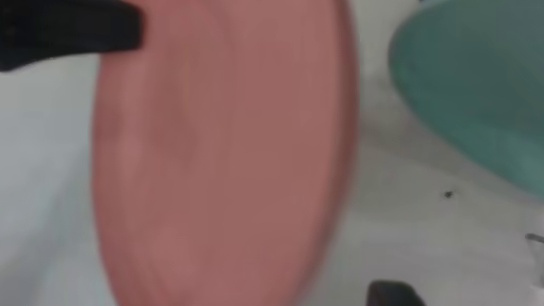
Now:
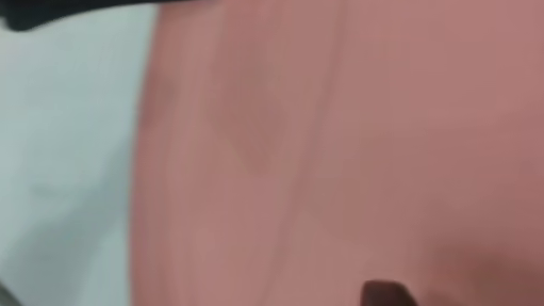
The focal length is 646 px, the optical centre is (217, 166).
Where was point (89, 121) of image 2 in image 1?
[46, 186]
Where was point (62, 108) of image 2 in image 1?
[19, 174]
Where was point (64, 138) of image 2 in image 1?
[20, 201]
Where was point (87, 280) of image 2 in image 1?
out of view
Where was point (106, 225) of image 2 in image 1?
[61, 282]
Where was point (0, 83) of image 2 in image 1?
out of view
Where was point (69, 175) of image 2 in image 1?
[25, 236]
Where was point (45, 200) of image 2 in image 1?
out of view
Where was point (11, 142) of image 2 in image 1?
out of view
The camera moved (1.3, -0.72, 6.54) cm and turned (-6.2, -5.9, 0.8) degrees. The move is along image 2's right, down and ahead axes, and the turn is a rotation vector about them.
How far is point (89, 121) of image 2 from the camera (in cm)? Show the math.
In image 1: (46, 186)
Lens distortion: small
With the camera's turn undone = (46, 186) rotated by (6.2, 5.9, -0.8) degrees = (115, 118)
Parallax in x = 115 - 89 = 26 px
Pixels from centre = 115 - 217 = -102 px
Depth = (focal length * move right - pixels from centre * move ahead) / parallax = (646 * 1.3 - (-102) * 6.54) / 26 = (839.8 - (-667.08)) / 26 = 1506.88 / 26 = 58.0 cm
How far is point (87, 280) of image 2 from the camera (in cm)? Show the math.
In image 1: out of view, so can't triangulate
Depth: about 51.4 cm
